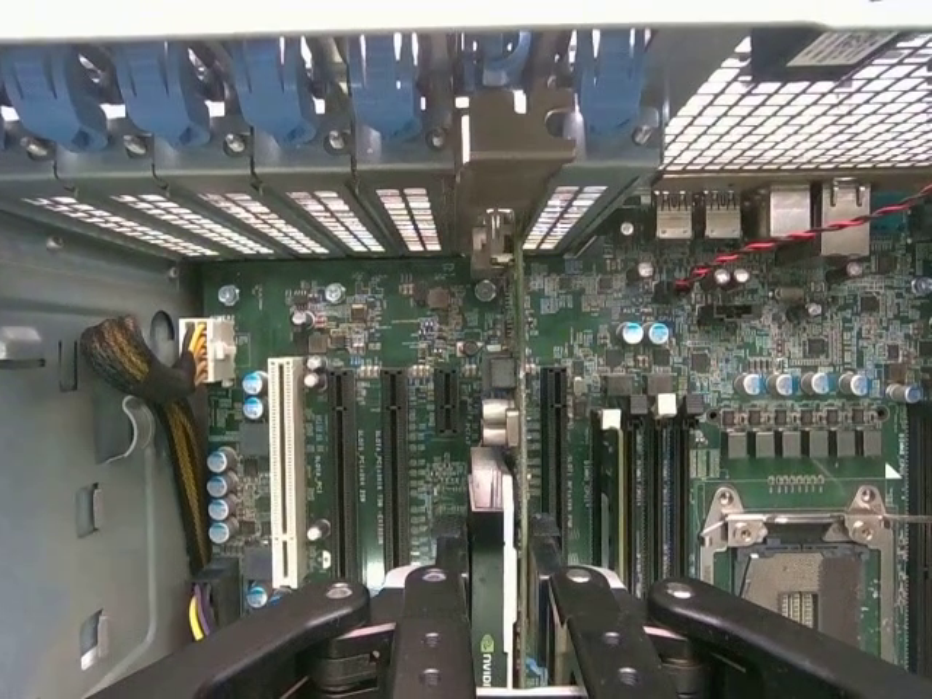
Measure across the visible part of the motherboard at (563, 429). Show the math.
Physical size: about 27.3 cm
Edge pixels: (210, 420), (921, 439)
Size in pixels = sqrt((921 - 210)^2 + (439 - 420)^2) = 711 px
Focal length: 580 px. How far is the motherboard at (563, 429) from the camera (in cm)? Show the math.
Distance from the camera = focal length * physical size / size in pixels = 580 * 27.3 / 711 = 22.3 cm
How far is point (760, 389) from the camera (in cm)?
22.0
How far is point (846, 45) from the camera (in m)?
0.08
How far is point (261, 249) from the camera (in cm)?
19.9
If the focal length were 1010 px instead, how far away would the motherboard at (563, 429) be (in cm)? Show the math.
Distance from the camera = focal length * physical size / size in pixels = 1010 * 27.3 / 711 = 38.8 cm
